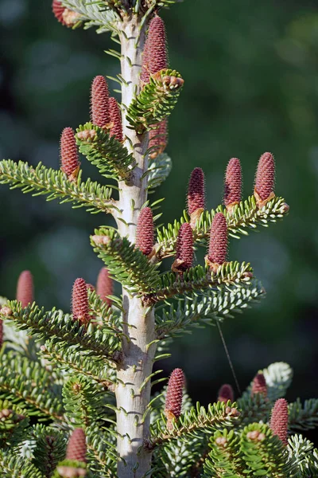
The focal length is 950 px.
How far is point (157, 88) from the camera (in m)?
0.65
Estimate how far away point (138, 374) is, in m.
0.70
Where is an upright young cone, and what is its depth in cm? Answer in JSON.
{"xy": [154, 49], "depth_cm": 66.1}
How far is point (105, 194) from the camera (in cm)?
72.4
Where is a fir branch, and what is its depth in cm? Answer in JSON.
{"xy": [233, 218], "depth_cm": 71.7}
